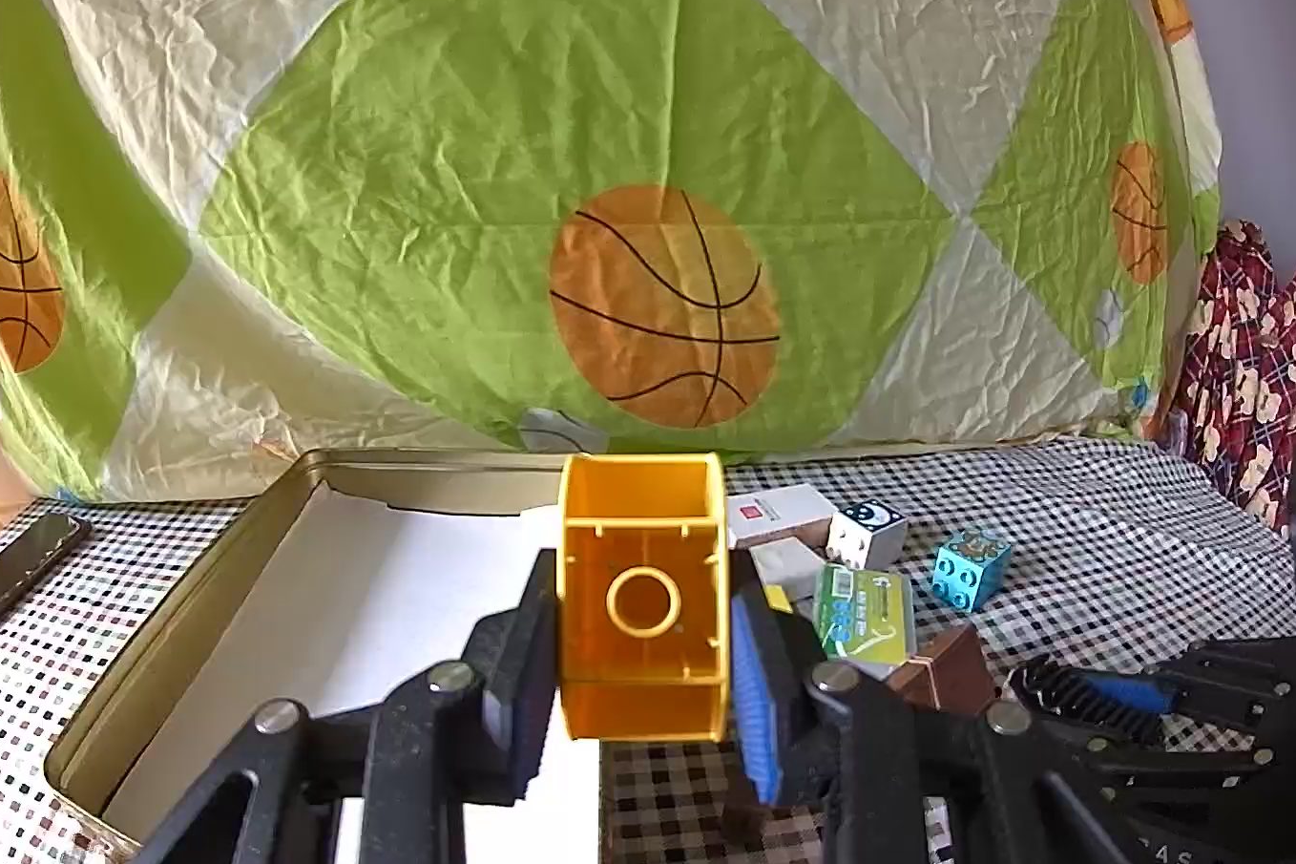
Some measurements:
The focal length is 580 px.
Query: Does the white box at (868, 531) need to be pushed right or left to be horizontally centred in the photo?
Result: left
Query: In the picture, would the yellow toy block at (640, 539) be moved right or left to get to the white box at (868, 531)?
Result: right
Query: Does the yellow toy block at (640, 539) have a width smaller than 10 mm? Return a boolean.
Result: false
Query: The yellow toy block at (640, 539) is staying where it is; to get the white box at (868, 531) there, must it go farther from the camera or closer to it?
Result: closer
